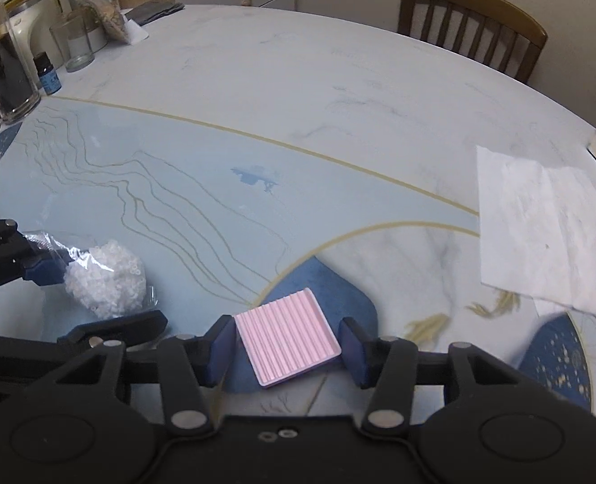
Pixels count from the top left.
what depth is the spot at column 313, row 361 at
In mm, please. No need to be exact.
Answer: 149
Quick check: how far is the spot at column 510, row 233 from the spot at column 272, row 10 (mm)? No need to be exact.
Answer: 477
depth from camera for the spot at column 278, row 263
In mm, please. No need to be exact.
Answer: 201
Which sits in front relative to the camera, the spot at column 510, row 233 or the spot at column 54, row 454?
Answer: spot at column 54, row 454
